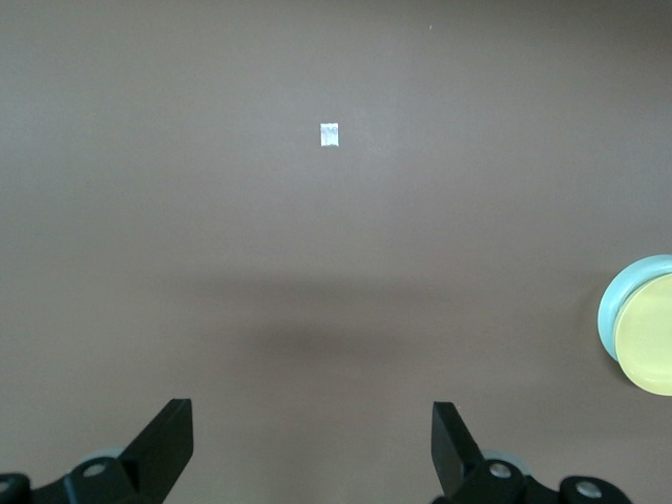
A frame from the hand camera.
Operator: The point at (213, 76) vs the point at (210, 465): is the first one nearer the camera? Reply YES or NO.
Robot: YES
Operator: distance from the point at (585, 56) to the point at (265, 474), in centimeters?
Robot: 76.1cm
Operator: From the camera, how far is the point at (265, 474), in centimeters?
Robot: 63.2cm
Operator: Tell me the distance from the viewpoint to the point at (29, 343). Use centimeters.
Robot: 59.7cm
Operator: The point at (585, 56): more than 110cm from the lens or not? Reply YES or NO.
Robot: NO
